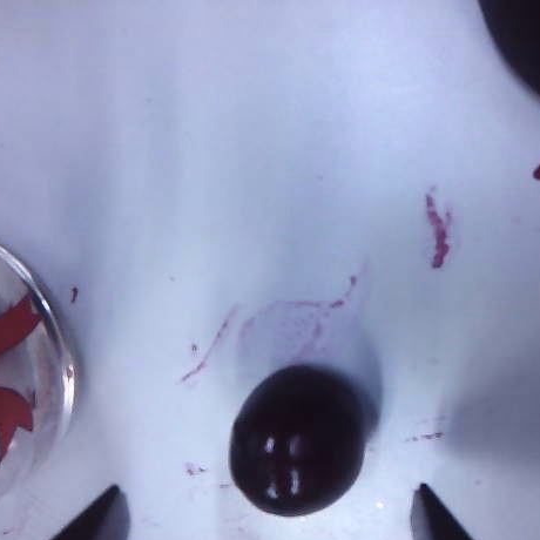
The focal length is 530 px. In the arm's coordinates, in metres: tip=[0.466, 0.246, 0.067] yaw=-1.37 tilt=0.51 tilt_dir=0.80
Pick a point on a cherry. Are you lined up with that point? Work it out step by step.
Cherry: pixel (298, 440)
Spot straight below the gripper: (285, 469)
Gap right in the picture: about 0.002 m
Gap up in the picture: about 0.005 m
Picture right, in the arm's axes = (cos(yaw), sin(yaw)) = (cos(-1.37), sin(-1.37)) = (0.199, -0.980)
Picture up, in the arm's axes = (-sin(yaw), cos(yaw)) = (0.980, 0.199)
Move = gap right * picture right + gap up * picture up = 0.002 * (0.199, -0.980) + 0.005 * (0.980, 0.199) = (0.005, -0.001) m
Target = tip + move = (0.466, 0.246) + (0.005, -0.001) = (0.471, 0.245) m
Distance to move = sqrt(0.005^2 + (-0.001)^2) = 0.005 m
Lined up (within 0.02 m)? 0.005 < 0.02, so yes
